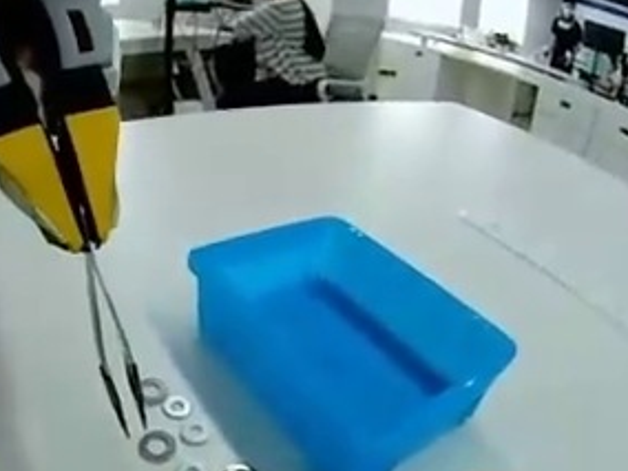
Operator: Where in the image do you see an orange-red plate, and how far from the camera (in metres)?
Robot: No orange-red plate in view, so I can't say.
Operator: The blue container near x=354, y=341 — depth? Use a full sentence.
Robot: The z-distance from the camera to the blue container near x=354, y=341 is 0.301 m.
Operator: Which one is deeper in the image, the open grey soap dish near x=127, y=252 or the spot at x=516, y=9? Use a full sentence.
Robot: There isn't an open grey soap dish in this view.
